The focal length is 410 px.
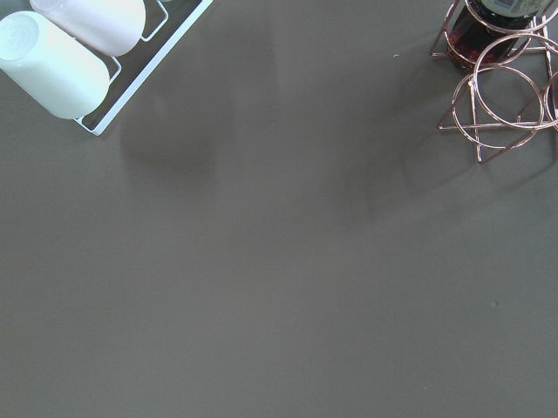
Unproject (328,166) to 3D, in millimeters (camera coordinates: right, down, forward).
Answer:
(56, -51, 465)

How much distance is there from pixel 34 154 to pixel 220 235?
259 millimetres

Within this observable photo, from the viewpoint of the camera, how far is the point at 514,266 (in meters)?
0.430

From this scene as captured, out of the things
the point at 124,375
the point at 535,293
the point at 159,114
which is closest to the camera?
the point at 535,293

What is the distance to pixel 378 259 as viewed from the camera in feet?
1.459

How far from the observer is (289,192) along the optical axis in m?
0.465

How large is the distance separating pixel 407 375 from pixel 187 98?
0.401 metres

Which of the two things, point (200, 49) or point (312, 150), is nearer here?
point (312, 150)

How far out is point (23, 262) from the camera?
484 millimetres

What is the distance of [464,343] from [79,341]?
42.4 cm

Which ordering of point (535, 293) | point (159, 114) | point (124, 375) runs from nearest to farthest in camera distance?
point (535, 293), point (124, 375), point (159, 114)

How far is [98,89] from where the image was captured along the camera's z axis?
405 millimetres

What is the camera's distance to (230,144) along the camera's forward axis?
480mm

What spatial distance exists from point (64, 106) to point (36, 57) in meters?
0.063

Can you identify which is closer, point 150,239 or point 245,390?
point 245,390

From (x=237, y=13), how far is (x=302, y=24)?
0.082m

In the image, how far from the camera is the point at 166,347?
0.454 m

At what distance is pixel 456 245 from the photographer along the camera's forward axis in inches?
17.29

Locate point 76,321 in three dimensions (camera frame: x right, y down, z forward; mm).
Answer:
(-235, 128, 468)

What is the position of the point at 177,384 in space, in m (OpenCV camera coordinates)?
(-0.112, 0.191, 0.447)

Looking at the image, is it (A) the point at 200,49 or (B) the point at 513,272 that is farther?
(A) the point at 200,49

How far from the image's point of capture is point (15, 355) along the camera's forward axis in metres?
0.469

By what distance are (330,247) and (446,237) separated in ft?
0.416
